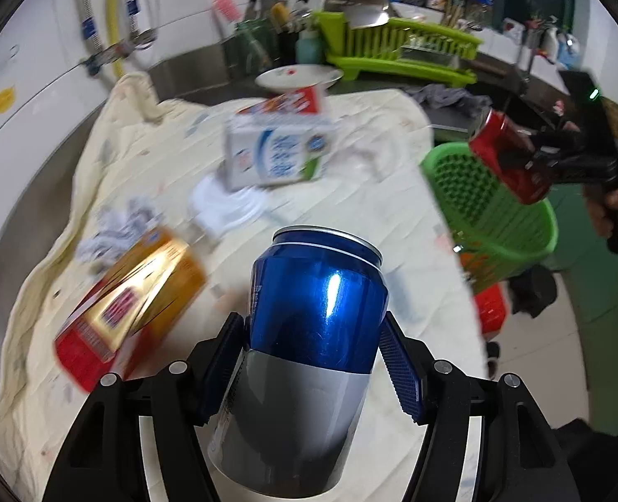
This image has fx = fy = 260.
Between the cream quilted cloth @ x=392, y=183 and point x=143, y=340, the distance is 0.283 m.
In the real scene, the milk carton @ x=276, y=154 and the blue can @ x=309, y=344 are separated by 0.193 m, point to point.
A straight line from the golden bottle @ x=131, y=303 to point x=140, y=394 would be 0.100 m long.
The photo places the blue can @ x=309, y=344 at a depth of 0.085 m.
